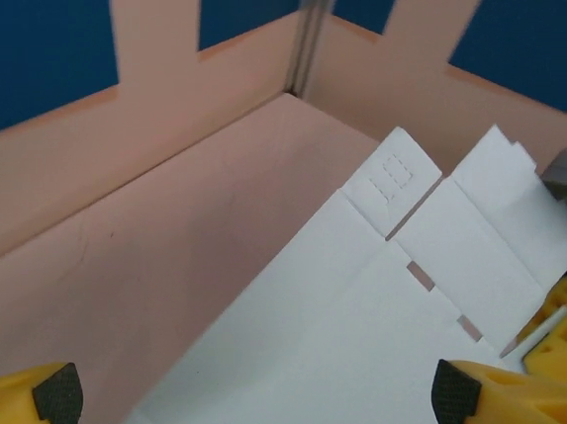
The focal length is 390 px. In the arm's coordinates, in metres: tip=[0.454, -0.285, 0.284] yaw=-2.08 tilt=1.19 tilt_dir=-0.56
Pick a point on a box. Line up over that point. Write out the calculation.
Box: pixel (349, 336)
Where the gripper would land: below the picture
Offset right in the picture ≈ 0.059 m
Offset up in the picture ≈ 0.060 m
Picture right, in the arm's axes = (cos(yaw), sin(yaw)) = (cos(-2.08), sin(-2.08)) = (-0.487, -0.873)
Picture up, in the arm's axes = (-sin(yaw), cos(yaw)) = (0.873, -0.487)
Move = offset right · picture right + offset up · picture up = 0.059 · (-0.487, -0.873) + 0.060 · (0.873, -0.487) = (0.024, -0.081) m
New position = tip + move = (0.454, -0.285) + (0.024, -0.081) = (0.478, -0.366) m
Distance to move = √(0.024² + (-0.081)²) = 0.084 m
Lined up before the move (within 0.02 m)? 0.084 ≥ 0.02, so no
